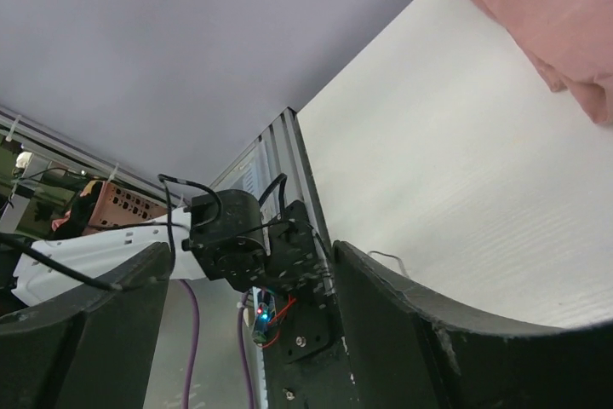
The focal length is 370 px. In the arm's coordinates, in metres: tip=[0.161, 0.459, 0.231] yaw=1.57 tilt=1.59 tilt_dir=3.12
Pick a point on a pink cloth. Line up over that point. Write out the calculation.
Pink cloth: at (561, 30)
Going straight down, the gripper lands at: (481, 361)
Offset right in the picture ~ 0.159 m
Offset up in the picture ~ 0.208 m
Picture right, in the arm's axes = (cos(yaw), sin(yaw)) = (cos(1.57), sin(1.57)) = (0.001, 1.000)
Picture up, in the arm's axes = (-sin(yaw), cos(yaw)) = (-1.000, 0.001)
Move = offset right * picture right + offset up * picture up = 0.159 * (0.001, 1.000) + 0.208 * (-1.000, 0.001) = (-0.208, 0.159) m
New position = tip + move = (0.161, 0.459) + (-0.208, 0.159) = (-0.047, 0.618) m
Length of the move = sqrt((-0.208)**2 + 0.159**2) = 0.262 m
Lined up before moving (within 0.02 m)? 0.262 >= 0.02, so no
